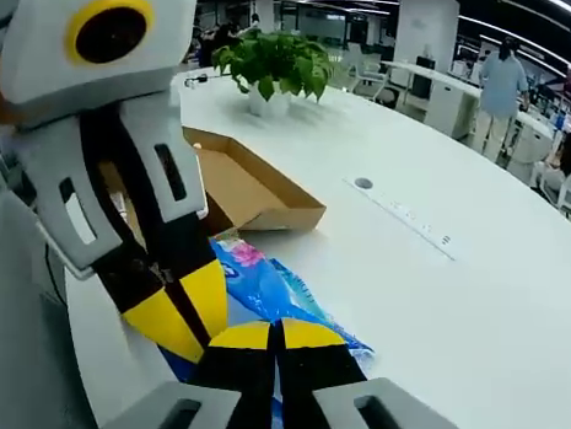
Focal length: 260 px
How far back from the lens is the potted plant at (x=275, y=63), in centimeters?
about 64.2 centimetres

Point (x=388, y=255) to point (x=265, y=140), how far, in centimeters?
about 44.1 centimetres

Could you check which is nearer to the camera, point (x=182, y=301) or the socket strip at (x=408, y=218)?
point (x=182, y=301)

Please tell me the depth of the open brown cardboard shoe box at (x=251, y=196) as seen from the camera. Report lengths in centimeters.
about 41.6 centimetres

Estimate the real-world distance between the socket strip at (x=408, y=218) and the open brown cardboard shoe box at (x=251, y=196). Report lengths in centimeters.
about 29.4 centimetres

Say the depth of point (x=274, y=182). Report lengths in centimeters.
about 46.9 centimetres

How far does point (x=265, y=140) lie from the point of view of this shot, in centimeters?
about 66.9 centimetres

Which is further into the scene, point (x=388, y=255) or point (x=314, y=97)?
point (x=314, y=97)

